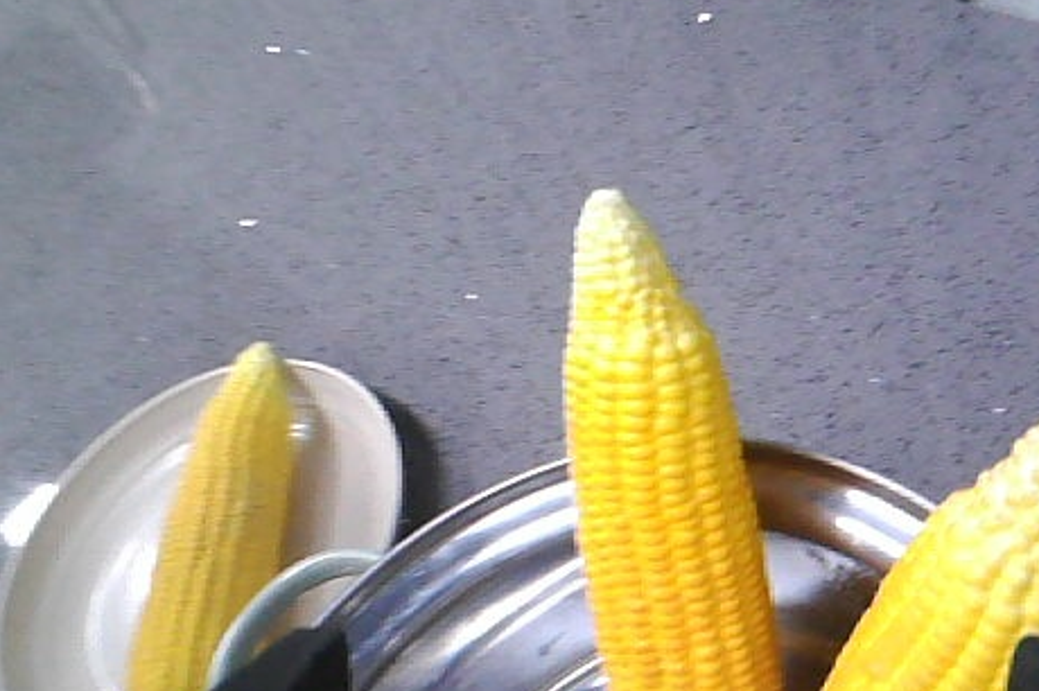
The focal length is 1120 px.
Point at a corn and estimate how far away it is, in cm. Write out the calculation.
Position in the image: (671, 547)
Opposite edges: (578, 537), (754, 508)
Size in pixels = √((754 − 578)² + (537 − 508)²) = 178 px
Physical size ≈ 4.3 cm
Distance from the camera = focal length × physical size ÷ size in pixels = 1120 × 4.3 ÷ 178 = 27.1 cm
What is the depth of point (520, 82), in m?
0.646
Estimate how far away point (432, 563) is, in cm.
31.0
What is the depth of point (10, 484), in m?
0.580
